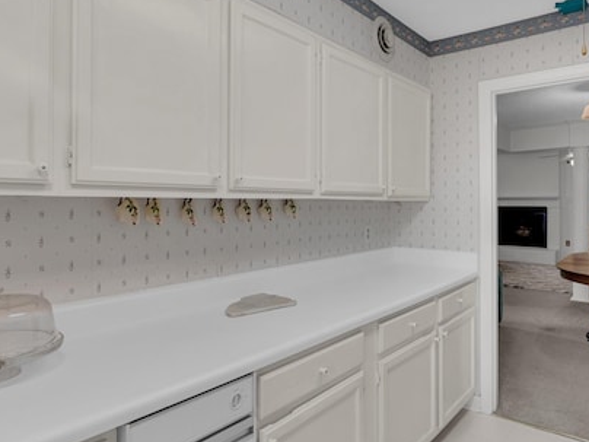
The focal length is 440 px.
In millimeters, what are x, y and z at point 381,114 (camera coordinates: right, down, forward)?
(481, -586, 2329)

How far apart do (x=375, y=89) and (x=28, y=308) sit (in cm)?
182

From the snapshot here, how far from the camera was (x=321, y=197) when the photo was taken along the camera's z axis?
196 centimetres

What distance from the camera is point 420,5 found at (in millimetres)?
2479

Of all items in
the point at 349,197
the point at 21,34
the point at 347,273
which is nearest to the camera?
the point at 21,34

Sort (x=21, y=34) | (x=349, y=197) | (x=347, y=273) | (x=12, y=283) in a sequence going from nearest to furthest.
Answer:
(x=21, y=34) < (x=12, y=283) < (x=349, y=197) < (x=347, y=273)

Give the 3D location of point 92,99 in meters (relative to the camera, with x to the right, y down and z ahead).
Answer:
(-0.54, -0.33, 1.21)

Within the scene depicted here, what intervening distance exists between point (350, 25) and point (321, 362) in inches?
72.3

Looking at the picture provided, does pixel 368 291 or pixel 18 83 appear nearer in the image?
pixel 18 83

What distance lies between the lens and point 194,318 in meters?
1.66

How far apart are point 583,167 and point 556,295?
75.4 inches

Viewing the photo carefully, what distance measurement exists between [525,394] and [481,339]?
0.60 m

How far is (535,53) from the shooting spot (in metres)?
2.56

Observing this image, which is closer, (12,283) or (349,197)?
(12,283)

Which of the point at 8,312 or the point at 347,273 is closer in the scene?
the point at 8,312

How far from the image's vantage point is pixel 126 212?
5.08 feet

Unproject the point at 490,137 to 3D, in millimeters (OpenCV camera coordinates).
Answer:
(1283, -543, 2729)

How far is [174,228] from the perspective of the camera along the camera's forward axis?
174 cm

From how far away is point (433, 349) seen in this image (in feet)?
7.37

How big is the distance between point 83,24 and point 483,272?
2.55 m

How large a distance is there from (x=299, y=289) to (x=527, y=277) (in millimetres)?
5987

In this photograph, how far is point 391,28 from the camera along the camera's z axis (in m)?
2.67

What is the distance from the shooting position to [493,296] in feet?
9.08
